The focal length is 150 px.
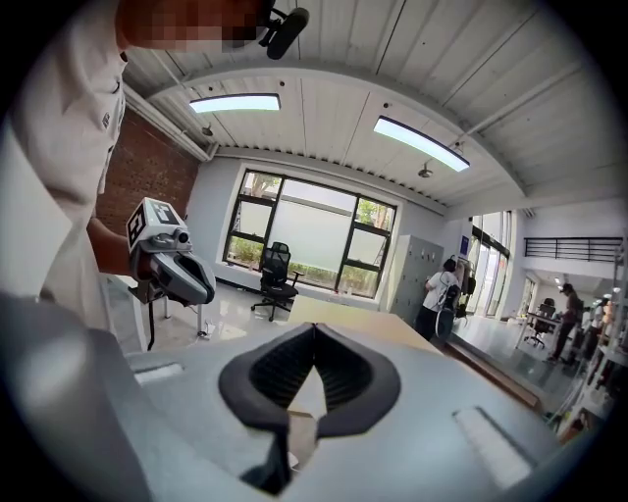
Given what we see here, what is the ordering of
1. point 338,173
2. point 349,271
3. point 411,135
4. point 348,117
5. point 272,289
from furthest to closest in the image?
point 349,271 → point 338,173 → point 272,289 → point 348,117 → point 411,135

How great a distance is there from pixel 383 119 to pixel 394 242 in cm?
247.3

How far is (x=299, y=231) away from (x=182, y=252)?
3022 mm

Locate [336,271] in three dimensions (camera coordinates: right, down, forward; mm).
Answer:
(483, 489, 3233)

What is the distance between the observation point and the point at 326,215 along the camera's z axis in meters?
3.195

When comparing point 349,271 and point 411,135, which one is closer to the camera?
point 411,135

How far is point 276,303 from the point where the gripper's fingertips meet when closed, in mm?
2541

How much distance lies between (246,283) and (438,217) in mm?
4686

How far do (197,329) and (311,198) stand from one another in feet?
10.049

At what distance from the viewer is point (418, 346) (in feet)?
2.447

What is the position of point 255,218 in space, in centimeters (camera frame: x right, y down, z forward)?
(-133.4, -70.6, 318.8)

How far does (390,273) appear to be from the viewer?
2862 millimetres

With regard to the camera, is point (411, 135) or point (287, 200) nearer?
point (411, 135)

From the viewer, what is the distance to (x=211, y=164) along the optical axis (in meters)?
2.795

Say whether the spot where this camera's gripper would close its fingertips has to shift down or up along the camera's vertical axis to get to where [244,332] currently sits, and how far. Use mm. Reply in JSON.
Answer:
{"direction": "down", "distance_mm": 1011}

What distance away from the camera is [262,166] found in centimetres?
286.8

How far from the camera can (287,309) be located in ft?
7.928

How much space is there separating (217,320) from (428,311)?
315.4 centimetres

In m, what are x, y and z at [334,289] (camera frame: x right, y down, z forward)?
(0.441, 0.906, 3.206)

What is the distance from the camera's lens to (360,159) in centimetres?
237.9

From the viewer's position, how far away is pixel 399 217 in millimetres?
2972

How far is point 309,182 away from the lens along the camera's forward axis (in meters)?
3.139

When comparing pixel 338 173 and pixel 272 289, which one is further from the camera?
pixel 338 173

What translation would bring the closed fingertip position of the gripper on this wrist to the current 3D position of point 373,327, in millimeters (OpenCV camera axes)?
(438, 523, 855)

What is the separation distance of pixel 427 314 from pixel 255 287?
10.500ft

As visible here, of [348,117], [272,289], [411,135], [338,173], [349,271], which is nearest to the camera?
[411,135]

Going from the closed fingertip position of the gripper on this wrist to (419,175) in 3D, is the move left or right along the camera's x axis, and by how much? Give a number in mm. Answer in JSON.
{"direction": "right", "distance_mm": 1447}
